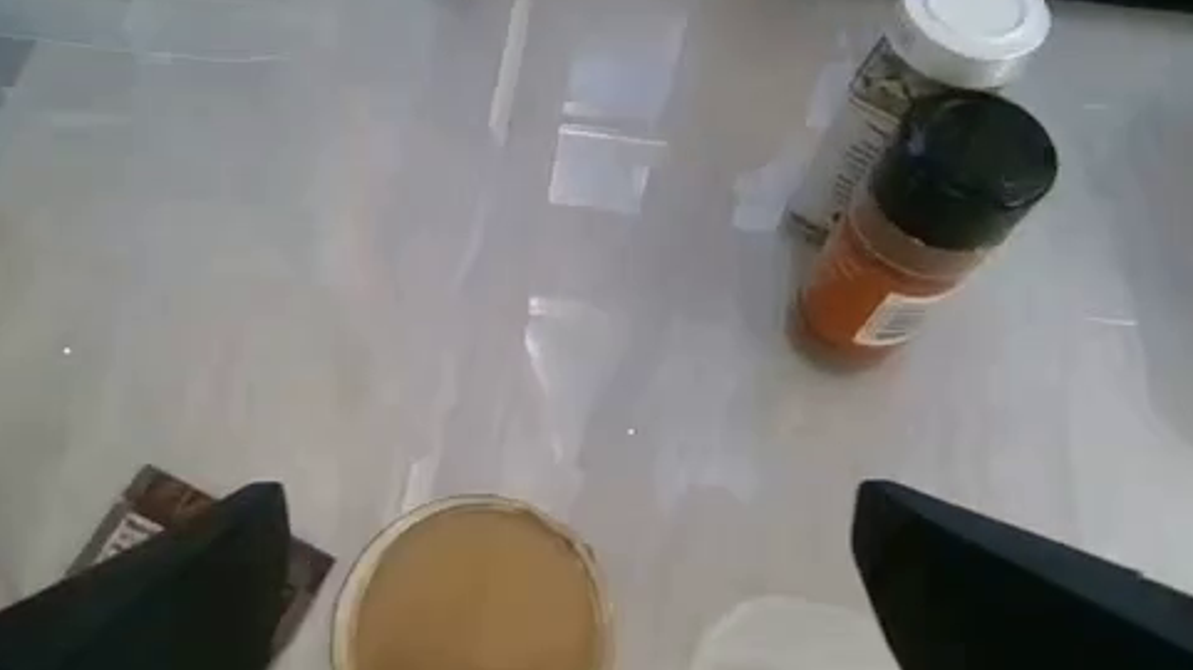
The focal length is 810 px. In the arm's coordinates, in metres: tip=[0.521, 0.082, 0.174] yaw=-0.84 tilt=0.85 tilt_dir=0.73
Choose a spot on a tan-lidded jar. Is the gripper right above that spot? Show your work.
Tan-lidded jar: pixel (474, 643)
Going straight down, the gripper lands at: (554, 613)
Offset right in the image ≈ -0.017 m
Offset up in the image ≈ -0.005 m
Image right, in the arm's axes = (cos(yaw), sin(yaw)) = (cos(-0.84), sin(-0.84)) = (0.667, -0.745)
Image up, in the arm's axes = (-sin(yaw), cos(yaw)) = (0.745, 0.667)
Move = offset right * image right + offset up * image up = -0.017 * (0.667, -0.745) + (-0.005) * (0.745, 0.667) = (-0.015, 0.009) m
Goal = tip + move = (0.521, 0.082) + (-0.015, 0.009) = (0.506, 0.091) m
Length of the move = sqrt((-0.015)^2 + 0.009^2) = 0.017 m
Lined up (within 0.02 m)? 0.017 < 0.02, so yes
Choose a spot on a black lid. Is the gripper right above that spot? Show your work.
Black lid: pixel (966, 172)
Going straight down, the gripper lands at: (554, 613)
Offset right in the image ≈ 0.119 m
Offset up in the image ≈ 0.122 m
Image right, in the arm's axes = (cos(yaw), sin(yaw)) = (cos(-0.84), sin(-0.84)) = (0.667, -0.745)
Image up, in the arm's axes = (-sin(yaw), cos(yaw)) = (0.745, 0.667)
Move = offset right * image right + offset up * image up = 0.119 * (0.667, -0.745) + 0.122 * (0.745, 0.667) = (0.170, -0.007) m
Goal = tip + move = (0.521, 0.082) + (0.170, -0.007) = (0.691, 0.075) m
Length of the move = sqrt(0.170^2 + (-0.007)^2) = 0.170 m
Lined up (within 0.02 m)? 0.170 >= 0.02, so no
